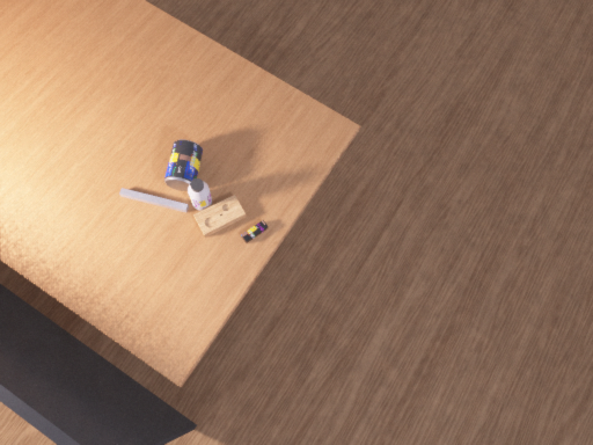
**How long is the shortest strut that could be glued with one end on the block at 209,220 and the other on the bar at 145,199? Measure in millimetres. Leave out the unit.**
24

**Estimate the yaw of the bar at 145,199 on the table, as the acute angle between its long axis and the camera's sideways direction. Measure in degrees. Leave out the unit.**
13

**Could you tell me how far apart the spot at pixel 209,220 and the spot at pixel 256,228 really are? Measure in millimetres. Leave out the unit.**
116

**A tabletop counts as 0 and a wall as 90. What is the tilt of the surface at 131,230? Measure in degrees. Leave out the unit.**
0

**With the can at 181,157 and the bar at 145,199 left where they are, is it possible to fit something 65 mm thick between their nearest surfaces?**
No.

